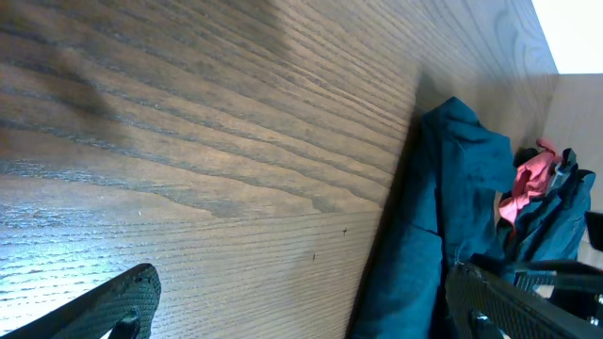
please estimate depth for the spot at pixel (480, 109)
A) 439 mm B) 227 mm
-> A
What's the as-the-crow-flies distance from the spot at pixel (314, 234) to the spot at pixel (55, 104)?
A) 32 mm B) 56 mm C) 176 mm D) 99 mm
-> C
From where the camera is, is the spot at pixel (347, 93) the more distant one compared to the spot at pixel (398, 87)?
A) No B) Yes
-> A
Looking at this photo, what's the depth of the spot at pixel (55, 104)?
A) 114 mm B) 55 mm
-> A
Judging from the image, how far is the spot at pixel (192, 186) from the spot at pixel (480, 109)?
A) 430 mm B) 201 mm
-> A
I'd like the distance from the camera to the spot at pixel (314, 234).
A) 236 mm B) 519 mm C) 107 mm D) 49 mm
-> A
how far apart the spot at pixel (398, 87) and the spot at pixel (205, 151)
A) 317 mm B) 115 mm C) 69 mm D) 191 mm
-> D
